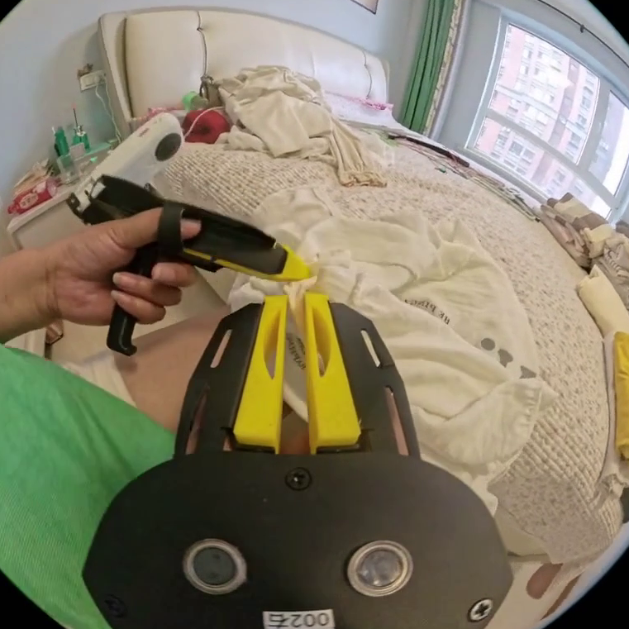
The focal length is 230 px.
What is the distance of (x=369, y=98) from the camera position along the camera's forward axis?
1.374 m

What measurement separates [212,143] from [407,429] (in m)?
0.827

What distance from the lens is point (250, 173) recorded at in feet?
1.447

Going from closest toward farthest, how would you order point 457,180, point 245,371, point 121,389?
point 245,371 → point 121,389 → point 457,180

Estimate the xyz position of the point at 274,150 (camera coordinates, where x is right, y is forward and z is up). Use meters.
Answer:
(-0.098, 0.505, 0.423)

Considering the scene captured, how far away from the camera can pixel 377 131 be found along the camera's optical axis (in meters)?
1.064

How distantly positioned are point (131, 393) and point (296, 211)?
36.0cm

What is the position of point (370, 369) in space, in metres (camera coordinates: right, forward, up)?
(0.020, 0.081, -0.019)

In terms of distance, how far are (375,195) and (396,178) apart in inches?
7.35

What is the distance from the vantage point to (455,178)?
0.808 m

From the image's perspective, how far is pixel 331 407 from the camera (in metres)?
0.068

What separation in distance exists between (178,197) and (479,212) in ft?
3.040

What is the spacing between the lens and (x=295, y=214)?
372 millimetres

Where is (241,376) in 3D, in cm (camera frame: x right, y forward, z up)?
(-2.4, 7.5, -2.1)

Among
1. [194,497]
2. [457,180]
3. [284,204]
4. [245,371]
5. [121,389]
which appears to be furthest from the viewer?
[457,180]

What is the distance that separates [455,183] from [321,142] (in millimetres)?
632

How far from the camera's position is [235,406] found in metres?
0.066

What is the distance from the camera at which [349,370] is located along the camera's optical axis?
0.261ft

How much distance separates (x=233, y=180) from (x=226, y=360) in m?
0.501

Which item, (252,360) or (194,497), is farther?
(252,360)

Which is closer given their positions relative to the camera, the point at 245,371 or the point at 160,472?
the point at 160,472

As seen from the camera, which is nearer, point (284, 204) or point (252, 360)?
point (252, 360)

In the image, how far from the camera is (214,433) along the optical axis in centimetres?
5.8
